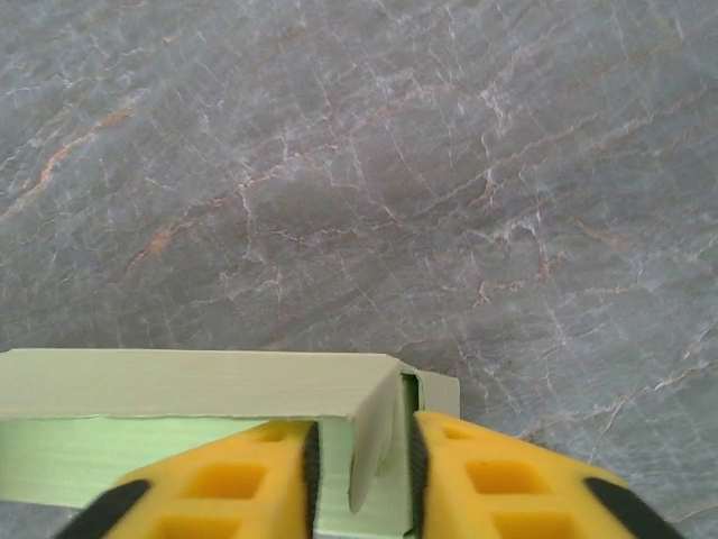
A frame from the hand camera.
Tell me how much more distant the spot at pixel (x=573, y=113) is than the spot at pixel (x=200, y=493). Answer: ~6 inches
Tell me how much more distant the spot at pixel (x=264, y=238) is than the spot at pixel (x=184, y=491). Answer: ~7 inches
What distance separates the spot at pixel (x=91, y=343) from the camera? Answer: ~11 inches
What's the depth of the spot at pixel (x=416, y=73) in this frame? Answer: ~10 inches
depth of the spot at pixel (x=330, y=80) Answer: ~10 inches
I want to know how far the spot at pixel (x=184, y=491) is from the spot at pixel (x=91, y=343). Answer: ~10 inches
